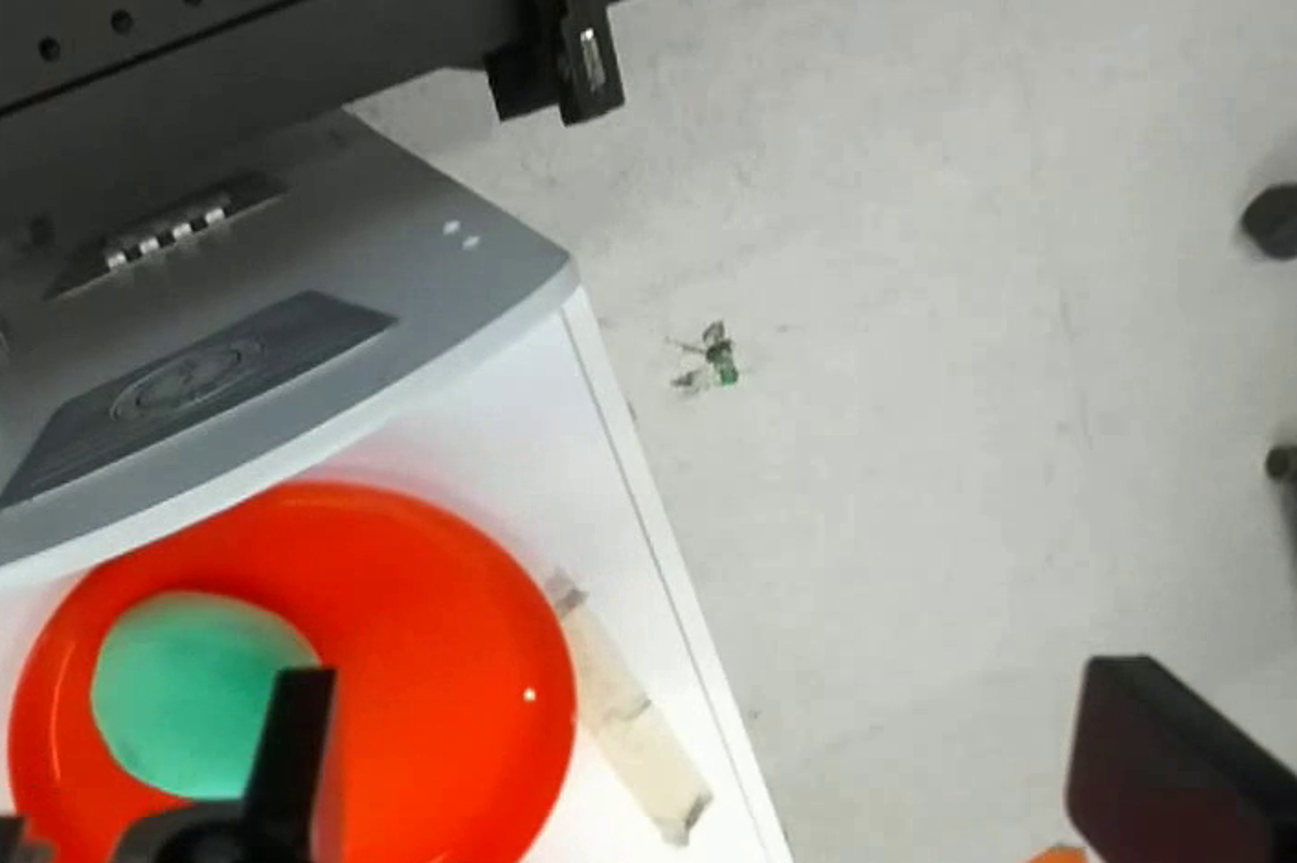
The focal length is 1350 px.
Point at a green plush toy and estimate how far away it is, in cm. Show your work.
Position in the image: (199, 652)
Edge pixels: (138, 779), (238, 601)
Size in the image = sqrt((238 - 138)^2 + (779 - 601)^2) = 204 px
Physical size ≈ 5.8 cm
Depth = focal length * physical size / size in the image = 1350 * 5.8 / 204 = 38.4 cm
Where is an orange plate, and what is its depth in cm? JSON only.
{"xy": [419, 610], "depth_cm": 44.0}
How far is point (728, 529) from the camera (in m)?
1.39
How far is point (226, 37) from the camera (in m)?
0.46
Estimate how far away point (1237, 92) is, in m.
1.31
